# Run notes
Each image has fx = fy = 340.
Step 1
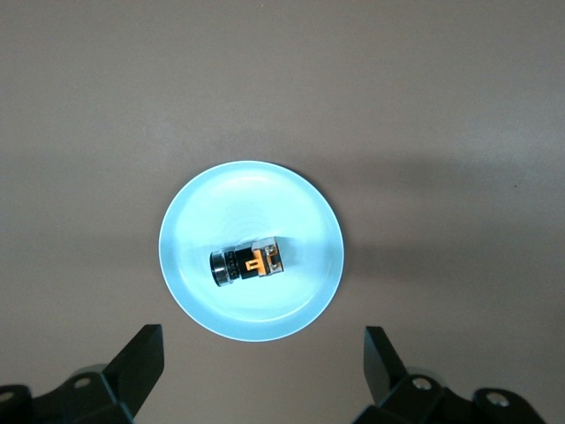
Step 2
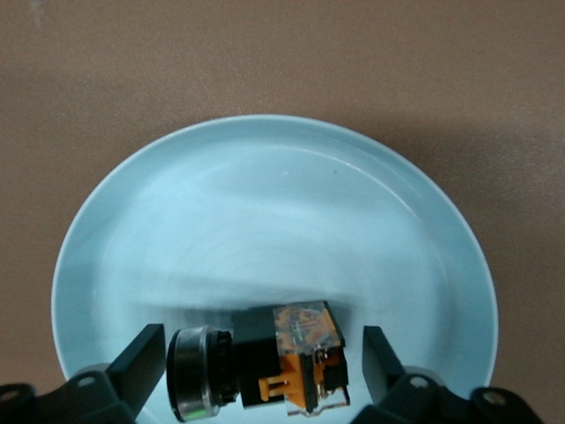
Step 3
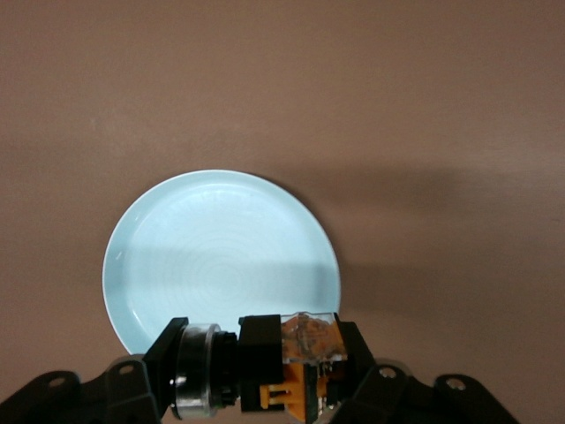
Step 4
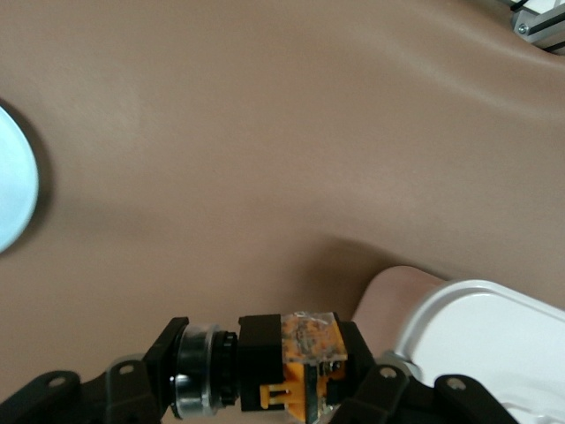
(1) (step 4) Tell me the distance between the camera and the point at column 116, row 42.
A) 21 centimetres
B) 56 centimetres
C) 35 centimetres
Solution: C)
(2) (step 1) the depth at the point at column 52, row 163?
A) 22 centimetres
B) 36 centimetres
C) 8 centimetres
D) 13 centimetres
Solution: B)
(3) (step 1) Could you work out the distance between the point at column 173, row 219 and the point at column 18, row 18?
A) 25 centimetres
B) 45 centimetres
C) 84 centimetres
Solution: A)
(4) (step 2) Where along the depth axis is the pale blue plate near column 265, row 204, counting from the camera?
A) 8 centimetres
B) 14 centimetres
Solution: B)
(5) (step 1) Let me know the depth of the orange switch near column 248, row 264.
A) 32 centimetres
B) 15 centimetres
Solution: A)
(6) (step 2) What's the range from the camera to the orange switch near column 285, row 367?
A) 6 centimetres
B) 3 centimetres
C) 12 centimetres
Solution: C)
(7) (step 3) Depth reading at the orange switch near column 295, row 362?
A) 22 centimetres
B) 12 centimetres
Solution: B)
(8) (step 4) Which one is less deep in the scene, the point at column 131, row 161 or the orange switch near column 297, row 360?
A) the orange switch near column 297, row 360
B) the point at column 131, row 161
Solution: A)
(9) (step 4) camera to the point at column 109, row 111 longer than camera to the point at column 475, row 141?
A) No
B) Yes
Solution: A)
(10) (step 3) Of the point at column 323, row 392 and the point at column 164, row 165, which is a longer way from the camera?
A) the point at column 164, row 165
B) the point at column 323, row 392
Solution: A)
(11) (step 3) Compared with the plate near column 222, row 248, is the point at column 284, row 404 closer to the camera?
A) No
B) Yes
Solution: B)
